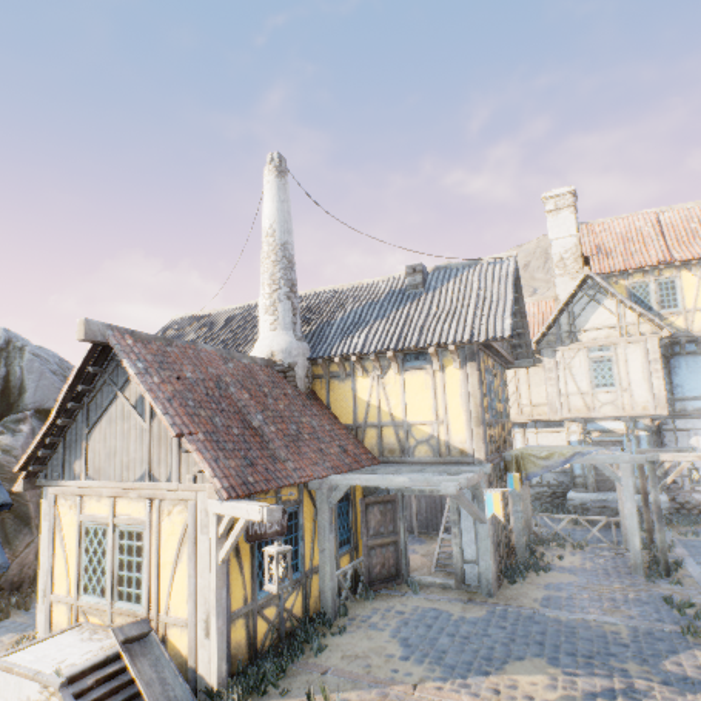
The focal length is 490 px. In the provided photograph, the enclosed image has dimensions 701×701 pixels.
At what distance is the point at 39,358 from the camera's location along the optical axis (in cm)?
1429

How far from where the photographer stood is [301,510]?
32.4 feet

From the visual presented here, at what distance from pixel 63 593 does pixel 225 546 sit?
153 inches

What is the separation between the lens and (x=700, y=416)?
20.3m

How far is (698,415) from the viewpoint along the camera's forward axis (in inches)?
800

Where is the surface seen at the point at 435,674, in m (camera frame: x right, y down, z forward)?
(1.32, 5.15, 7.92)

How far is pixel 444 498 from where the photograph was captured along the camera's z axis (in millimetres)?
17960

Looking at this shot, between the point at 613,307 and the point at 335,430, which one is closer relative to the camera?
the point at 335,430

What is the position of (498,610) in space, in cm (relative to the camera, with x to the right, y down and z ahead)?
(307, 549, 1061)

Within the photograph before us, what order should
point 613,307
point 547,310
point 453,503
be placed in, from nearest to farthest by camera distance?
point 453,503 < point 613,307 < point 547,310

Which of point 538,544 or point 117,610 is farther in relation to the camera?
point 538,544

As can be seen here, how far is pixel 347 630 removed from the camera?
31.5 ft

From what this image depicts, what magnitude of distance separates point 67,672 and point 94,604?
6.02 feet

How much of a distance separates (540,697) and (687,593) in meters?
6.45

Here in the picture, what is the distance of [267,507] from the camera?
6.46 metres

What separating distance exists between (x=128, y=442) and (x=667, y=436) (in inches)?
810

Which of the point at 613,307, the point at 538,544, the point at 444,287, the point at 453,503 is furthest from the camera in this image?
the point at 613,307

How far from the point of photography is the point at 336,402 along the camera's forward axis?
13.8 metres

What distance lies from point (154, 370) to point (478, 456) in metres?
7.81

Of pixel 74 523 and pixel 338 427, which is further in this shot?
pixel 338 427

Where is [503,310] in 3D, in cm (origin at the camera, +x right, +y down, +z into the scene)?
(375, -98, 1269)

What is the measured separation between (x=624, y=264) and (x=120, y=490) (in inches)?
821

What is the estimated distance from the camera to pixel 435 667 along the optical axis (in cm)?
812
